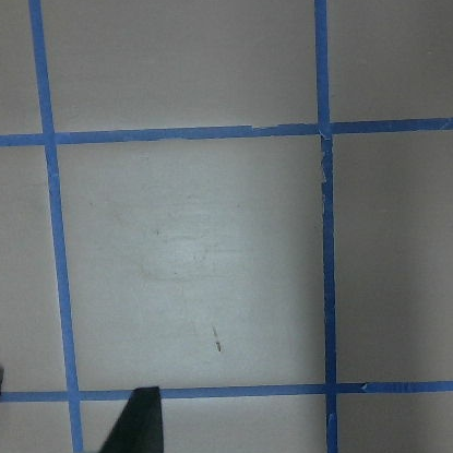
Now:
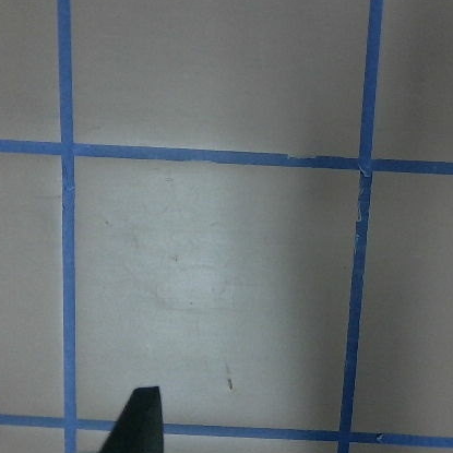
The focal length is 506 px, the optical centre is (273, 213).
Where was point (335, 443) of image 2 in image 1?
[323, 396]
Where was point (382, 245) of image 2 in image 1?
[348, 203]
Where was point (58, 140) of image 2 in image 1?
[40, 131]
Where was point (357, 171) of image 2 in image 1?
[317, 136]
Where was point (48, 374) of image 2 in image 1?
[49, 351]
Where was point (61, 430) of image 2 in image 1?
[65, 403]
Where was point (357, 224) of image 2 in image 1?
[323, 185]
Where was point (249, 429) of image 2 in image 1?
[240, 389]
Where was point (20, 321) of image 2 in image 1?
[19, 303]
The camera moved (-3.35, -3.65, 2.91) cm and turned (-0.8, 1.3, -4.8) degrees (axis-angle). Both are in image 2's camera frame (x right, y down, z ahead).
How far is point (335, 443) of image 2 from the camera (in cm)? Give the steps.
Same point in image 1: (323, 396)
Lens distortion: small
Corrected for the turn = (323, 396) rotated by (0.8, -1.3, 4.8) degrees = (296, 391)
Shift in y = 391 − 443 = -52 px
Pixels from centre = 391 − 213 = 178 px
Depth = (focal length × move down − pixels from centre × move ahead) / shift = (506 × (-3.65) − 178 × 2.91) / (-52) = (-1846.9 − 517.98) / (-52) = -2364.88 / (-52) = 45.5 cm
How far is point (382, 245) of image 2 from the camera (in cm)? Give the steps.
Same point in image 1: (348, 203)
Lens distortion: small
Corrected for the turn = (348, 203) rotated by (0.8, -1.3, 4.8) degrees = (337, 202)
Shift in x = 337 − 382 = -45 px
Pixels from centre = 337 − 273 = 64 px
Depth = (focal length × move right − pixels from centre × move ahead) / shift = (506 × (-3.35) − 64 × 2.91) / (-45) = (-1695.1 − 186.24) / (-45) = -1881.34 / (-45) = 41.8 cm
